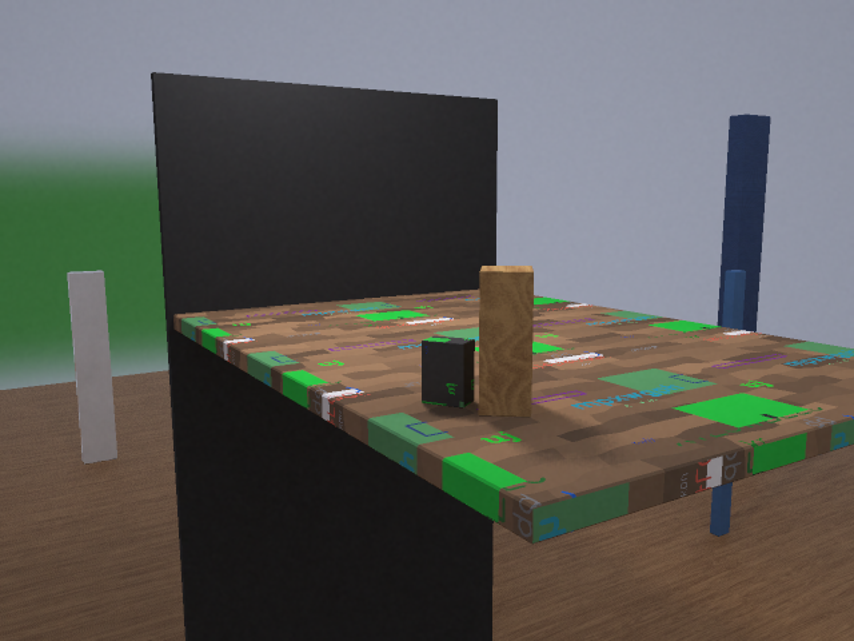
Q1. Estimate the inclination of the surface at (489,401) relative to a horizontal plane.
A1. 90°

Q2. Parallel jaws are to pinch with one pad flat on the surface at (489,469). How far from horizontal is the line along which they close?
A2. 90°

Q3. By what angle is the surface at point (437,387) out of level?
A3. 90°

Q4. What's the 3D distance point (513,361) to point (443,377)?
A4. 0.084 m

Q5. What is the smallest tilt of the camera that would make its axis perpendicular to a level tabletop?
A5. 81°

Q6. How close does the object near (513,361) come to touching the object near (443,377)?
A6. 0.007 m

